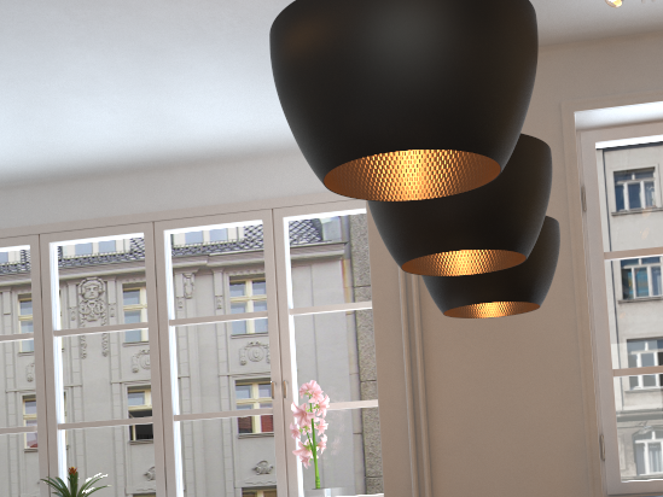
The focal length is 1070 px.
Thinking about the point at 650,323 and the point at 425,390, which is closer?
the point at 425,390

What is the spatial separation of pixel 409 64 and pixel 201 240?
6302 cm

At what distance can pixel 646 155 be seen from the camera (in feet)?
181

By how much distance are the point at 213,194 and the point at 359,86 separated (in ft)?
15.1

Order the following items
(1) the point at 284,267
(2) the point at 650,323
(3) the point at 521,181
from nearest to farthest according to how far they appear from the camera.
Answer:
1. (3) the point at 521,181
2. (1) the point at 284,267
3. (2) the point at 650,323

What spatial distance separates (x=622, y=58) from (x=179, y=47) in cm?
188

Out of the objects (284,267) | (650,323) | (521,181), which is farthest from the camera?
(650,323)

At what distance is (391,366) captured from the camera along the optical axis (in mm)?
4671

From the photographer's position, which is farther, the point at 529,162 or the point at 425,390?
the point at 425,390

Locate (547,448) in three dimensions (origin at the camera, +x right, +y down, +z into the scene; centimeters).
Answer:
(92, 84, 444)

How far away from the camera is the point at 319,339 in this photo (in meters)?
61.0

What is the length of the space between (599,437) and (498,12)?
3438 millimetres

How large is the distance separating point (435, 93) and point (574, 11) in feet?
10.3

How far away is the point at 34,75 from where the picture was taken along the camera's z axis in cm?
485

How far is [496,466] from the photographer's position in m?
4.48

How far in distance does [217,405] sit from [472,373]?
58272 mm

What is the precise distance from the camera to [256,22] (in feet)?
14.5

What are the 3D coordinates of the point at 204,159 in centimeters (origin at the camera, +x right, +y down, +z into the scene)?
(-70, -48, 610)

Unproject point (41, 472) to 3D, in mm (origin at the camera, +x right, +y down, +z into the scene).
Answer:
(-1627, 1253, 5973)

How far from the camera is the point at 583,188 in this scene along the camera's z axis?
16.0ft

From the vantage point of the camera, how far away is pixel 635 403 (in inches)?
2077

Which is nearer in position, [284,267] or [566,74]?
[566,74]

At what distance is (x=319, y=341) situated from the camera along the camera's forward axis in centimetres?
6092
